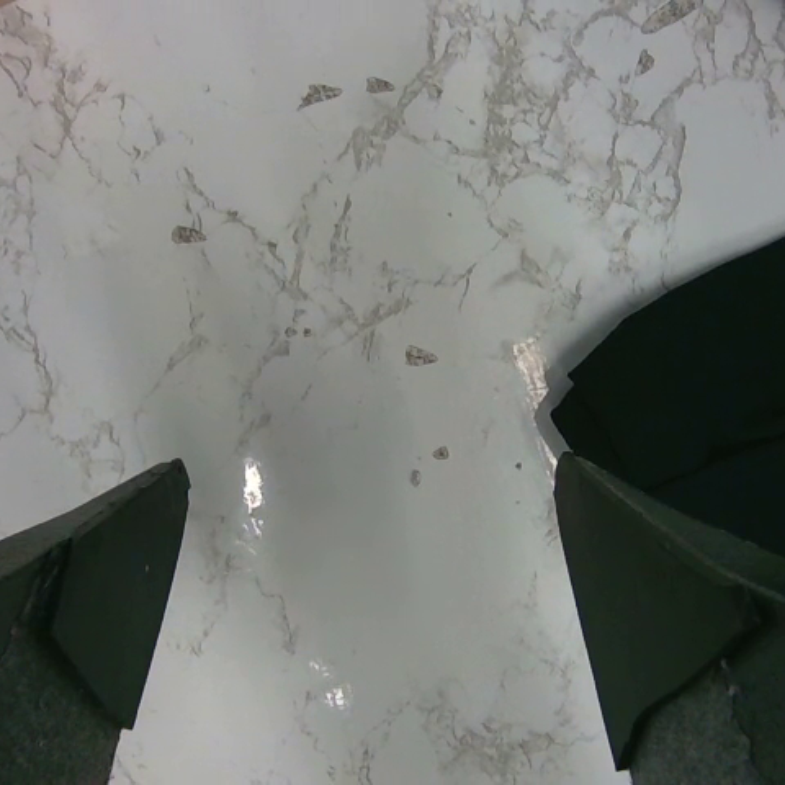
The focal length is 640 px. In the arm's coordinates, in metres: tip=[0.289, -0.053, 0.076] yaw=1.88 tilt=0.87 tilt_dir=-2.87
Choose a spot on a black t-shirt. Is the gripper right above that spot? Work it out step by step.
Black t-shirt: pixel (759, 378)
Going straight down, the gripper lands at: (360, 449)
Offset right in the picture: about 0.138 m
Offset up in the picture: about 0.023 m
Picture right, in the arm's axes = (cos(yaw), sin(yaw)) = (cos(1.88), sin(1.88)) = (-0.304, 0.953)
Picture up, in the arm's axes = (-sin(yaw), cos(yaw)) = (-0.953, -0.304)
Move = offset right * picture right + offset up * picture up = 0.138 * (-0.304, 0.953) + 0.023 * (-0.953, -0.304) = (-0.064, 0.125) m
Goal = tip + move = (0.289, -0.053) + (-0.064, 0.125) = (0.225, 0.072) m
Length of the move = sqrt((-0.064)^2 + 0.125^2) = 0.140 m
Lined up (within 0.02 m)? 0.140 >= 0.02, so no
